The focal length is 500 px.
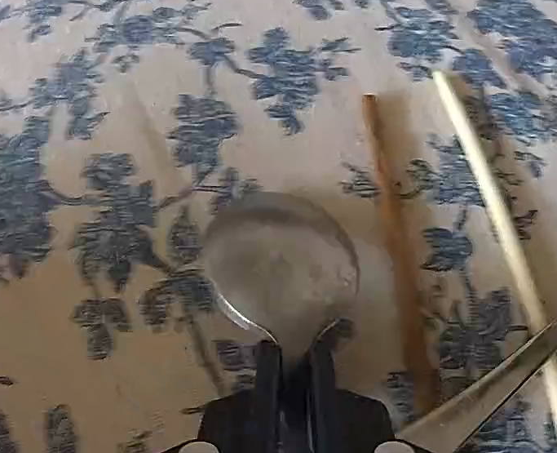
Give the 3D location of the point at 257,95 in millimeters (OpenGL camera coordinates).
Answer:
(-8, 48, -179)

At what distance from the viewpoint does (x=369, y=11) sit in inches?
7.99

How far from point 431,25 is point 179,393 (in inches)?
6.89

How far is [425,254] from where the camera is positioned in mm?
145

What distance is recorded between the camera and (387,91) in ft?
0.584

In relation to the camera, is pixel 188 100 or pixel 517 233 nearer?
pixel 517 233

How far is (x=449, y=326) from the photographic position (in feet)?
0.438

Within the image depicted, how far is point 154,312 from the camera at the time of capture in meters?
0.139

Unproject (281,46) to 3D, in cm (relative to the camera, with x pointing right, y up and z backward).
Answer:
(0.1, 7.2, -19.2)

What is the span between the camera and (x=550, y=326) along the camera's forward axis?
0.429 ft

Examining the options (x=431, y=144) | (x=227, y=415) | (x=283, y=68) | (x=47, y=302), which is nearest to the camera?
(x=227, y=415)

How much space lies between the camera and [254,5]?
0.207 m

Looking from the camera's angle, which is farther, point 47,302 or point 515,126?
point 515,126

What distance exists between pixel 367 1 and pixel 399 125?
0.076 metres

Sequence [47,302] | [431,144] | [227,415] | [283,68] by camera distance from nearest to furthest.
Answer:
[227,415] → [47,302] → [431,144] → [283,68]

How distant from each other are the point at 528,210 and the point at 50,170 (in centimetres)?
16.6

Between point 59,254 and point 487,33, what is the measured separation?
192mm

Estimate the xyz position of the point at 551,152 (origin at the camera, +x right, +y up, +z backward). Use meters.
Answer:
(0.099, 0.027, -0.162)

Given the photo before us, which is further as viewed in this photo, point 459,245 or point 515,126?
point 515,126

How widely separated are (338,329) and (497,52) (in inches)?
5.45

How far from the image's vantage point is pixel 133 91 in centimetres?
18.4

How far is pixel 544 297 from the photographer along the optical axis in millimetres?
135

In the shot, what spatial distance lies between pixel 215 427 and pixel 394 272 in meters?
0.075
